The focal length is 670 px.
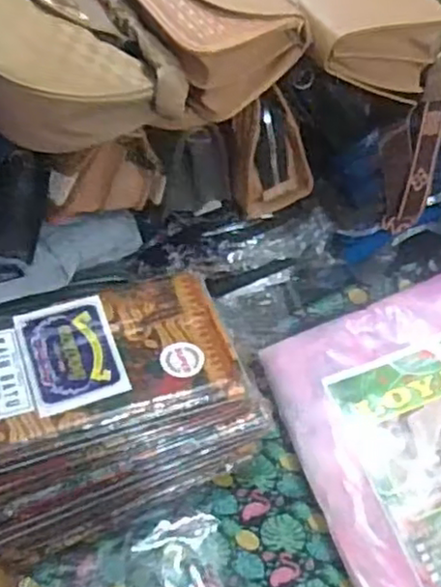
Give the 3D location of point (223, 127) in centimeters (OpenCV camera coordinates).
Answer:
(0.5, -17.5, 72.0)

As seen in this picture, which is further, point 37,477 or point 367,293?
point 367,293

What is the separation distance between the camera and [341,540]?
2.528 ft

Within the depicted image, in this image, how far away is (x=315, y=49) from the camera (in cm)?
64.1

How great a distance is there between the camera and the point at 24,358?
0.729 m

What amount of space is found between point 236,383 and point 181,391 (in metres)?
0.064

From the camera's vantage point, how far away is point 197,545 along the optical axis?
814mm

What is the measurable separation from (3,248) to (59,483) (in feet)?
0.824

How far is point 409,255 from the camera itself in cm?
93.2

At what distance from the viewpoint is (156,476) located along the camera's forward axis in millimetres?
782

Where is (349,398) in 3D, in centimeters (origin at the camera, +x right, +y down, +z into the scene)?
(16.4, 13.4, 83.9)

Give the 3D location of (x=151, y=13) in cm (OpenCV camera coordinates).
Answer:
(-6.1, -25.4, 62.5)

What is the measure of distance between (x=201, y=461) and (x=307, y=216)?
1.070 feet

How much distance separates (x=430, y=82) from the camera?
0.718 metres

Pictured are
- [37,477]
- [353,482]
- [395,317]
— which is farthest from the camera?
[395,317]

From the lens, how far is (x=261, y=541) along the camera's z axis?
0.819m

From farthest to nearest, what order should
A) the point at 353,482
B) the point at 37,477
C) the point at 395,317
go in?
the point at 395,317 → the point at 353,482 → the point at 37,477

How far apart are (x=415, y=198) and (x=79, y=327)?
0.422 m

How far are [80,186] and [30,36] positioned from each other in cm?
16.6

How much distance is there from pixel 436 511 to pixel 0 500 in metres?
0.480

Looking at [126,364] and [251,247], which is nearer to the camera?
[126,364]

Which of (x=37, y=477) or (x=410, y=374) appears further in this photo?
(x=410, y=374)

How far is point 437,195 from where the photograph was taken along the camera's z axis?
848 mm
